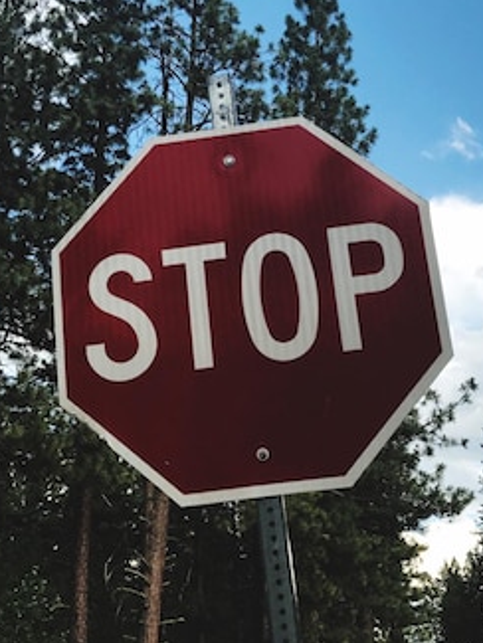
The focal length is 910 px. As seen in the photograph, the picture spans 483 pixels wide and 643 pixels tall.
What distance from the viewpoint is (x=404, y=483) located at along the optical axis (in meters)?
29.3

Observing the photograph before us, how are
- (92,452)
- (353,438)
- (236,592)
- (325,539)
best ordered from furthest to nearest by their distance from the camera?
(236,592), (325,539), (92,452), (353,438)

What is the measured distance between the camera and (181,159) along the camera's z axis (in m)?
1.93

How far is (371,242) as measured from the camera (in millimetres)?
1821

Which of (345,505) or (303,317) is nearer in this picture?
(303,317)

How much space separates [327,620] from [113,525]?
7923 mm

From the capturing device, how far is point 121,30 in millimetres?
23066

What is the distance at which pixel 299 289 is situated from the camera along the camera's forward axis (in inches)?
71.6

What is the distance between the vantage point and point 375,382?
1735 millimetres

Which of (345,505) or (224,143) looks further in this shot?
(345,505)

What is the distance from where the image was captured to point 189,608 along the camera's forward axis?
118ft

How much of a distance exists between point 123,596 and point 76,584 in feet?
34.5

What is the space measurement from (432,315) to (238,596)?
3741 cm

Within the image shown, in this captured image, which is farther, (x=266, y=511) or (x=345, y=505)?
(x=345, y=505)

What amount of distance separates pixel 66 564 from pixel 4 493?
6.52 m

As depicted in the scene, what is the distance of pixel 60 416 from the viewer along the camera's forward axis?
1926 centimetres

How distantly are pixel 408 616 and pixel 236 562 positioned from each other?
9.80 meters

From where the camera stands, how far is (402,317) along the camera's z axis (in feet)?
5.80

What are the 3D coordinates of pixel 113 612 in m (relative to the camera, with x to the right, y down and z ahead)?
(-4.73, 10.77, 33.70)

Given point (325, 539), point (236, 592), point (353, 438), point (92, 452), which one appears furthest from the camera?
point (236, 592)

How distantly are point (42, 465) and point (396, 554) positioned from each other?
14152 millimetres

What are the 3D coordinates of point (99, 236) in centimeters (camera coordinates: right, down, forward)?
(-30, -18, 190)

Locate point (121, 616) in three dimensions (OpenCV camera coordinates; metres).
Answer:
(-4.45, 10.96, 33.85)
